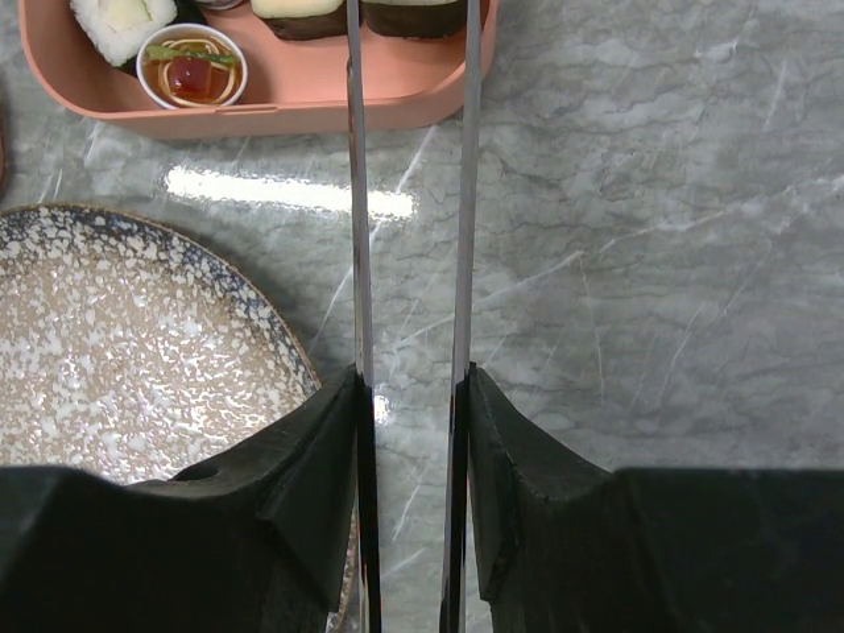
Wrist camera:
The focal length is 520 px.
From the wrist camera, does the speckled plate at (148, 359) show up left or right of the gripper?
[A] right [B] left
B

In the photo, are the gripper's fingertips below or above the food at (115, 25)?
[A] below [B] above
A

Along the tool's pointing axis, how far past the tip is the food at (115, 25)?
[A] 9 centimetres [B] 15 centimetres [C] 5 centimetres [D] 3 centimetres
B

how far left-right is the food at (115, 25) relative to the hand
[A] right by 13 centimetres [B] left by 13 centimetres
B

